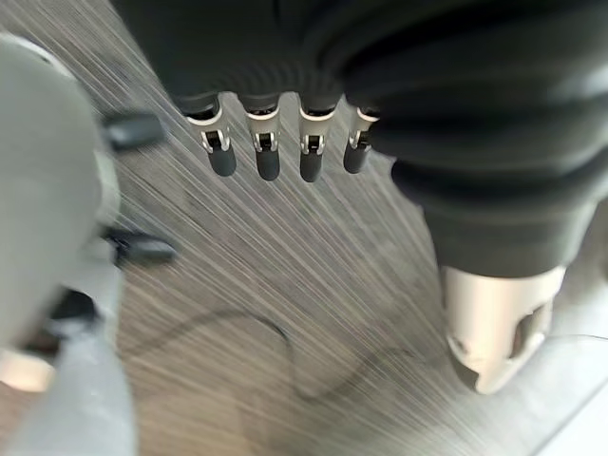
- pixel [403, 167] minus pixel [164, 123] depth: -0.467 m
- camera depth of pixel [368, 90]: 0.059 m
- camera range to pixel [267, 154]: 0.169 m
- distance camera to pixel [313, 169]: 0.198 m
